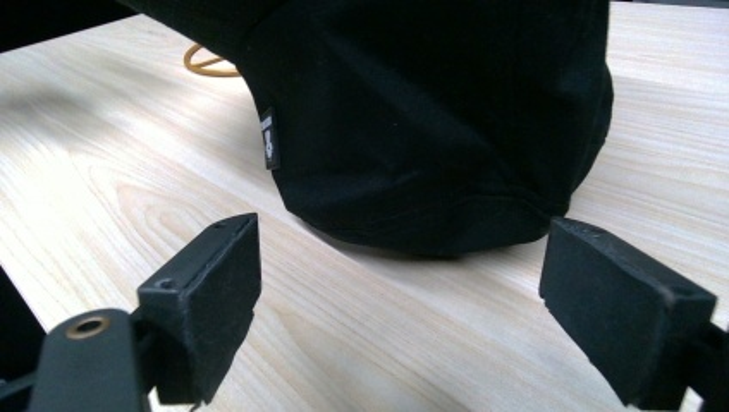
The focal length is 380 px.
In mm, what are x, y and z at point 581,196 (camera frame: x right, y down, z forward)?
(114, -5, 194)

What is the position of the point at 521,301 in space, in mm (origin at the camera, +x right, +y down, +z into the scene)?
(65, 39, 153)

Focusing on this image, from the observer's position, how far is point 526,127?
129 millimetres

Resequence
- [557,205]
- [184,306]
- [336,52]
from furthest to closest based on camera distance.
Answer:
1. [557,205]
2. [336,52]
3. [184,306]

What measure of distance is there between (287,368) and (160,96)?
0.301 metres

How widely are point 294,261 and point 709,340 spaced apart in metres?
0.149

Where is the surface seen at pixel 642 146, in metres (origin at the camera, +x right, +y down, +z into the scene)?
(0.164, -0.035, 0.219)

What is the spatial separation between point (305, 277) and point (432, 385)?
7.3cm

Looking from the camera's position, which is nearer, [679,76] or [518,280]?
[518,280]

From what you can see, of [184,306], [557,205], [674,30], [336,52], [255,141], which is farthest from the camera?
[674,30]

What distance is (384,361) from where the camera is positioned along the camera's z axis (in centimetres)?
14.1

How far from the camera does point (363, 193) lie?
0.154 meters

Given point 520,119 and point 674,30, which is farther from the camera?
point 674,30

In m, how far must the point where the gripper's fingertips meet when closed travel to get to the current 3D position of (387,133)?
0.041

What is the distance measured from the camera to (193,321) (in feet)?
0.205

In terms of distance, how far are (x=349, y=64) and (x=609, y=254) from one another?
94 mm

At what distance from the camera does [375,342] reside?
0.147 m

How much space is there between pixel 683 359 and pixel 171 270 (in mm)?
92

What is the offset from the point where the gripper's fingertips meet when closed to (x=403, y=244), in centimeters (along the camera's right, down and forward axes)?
(0.9, 1.1, 5.4)

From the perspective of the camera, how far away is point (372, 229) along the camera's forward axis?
0.165m

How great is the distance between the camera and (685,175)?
0.197m

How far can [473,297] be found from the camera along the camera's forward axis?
0.157 m

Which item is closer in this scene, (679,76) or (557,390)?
(557,390)

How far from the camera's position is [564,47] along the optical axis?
11.4 cm

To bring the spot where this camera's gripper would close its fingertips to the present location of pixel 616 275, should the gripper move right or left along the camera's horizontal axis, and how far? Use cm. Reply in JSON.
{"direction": "right", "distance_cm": 4.1}

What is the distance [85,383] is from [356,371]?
0.105m

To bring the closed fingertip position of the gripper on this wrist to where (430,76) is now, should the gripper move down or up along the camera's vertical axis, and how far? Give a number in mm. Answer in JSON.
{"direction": "up", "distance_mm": 50}
